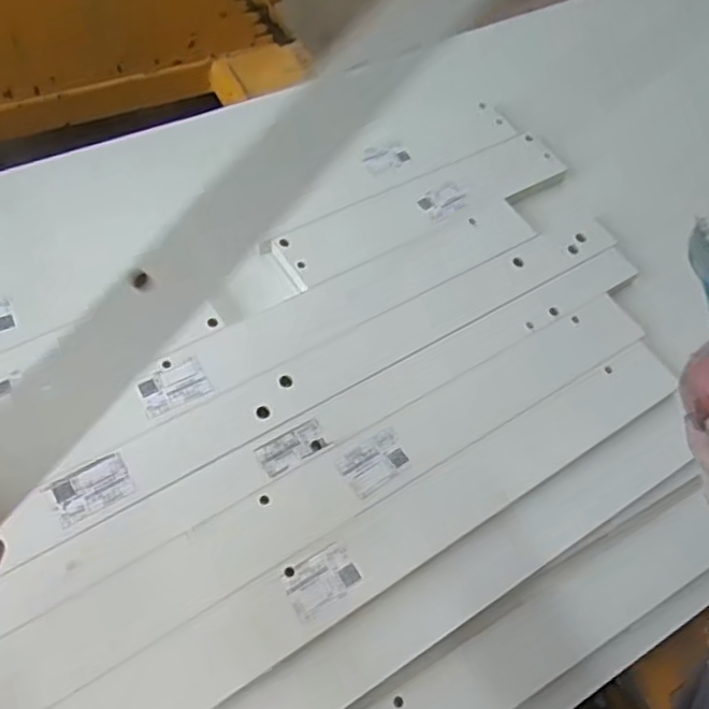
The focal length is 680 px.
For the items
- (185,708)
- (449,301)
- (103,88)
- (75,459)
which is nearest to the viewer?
(185,708)

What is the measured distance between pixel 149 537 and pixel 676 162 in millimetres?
1157

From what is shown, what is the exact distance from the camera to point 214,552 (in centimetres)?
51.6

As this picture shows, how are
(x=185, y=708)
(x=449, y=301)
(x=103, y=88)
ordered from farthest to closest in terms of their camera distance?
(x=103, y=88) > (x=449, y=301) > (x=185, y=708)

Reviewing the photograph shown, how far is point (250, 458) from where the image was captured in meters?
0.551

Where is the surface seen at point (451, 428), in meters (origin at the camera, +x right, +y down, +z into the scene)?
(0.083, 0.063, 0.579)

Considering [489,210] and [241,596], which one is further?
[489,210]

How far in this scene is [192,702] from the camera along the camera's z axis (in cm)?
48.0

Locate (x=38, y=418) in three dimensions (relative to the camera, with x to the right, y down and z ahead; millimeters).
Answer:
(-156, 31, 334)

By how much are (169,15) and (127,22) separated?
0.185ft

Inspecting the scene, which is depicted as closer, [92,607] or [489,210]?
[92,607]

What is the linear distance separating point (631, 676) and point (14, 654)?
1.677 ft

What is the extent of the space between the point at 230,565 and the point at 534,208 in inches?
18.72

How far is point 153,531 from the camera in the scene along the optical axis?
1.693ft

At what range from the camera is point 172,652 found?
19.22 inches

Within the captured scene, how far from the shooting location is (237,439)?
55.9 cm

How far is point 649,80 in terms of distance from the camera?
121.5 cm

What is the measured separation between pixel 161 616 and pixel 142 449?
0.421ft

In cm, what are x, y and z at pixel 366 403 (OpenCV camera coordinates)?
(1.1, 4.2, 58.4)

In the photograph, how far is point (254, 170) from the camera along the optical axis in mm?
728

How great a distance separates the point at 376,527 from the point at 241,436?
5.24 inches

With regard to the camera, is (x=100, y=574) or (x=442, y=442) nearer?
(x=100, y=574)

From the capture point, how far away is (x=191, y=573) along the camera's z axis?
50.9 centimetres
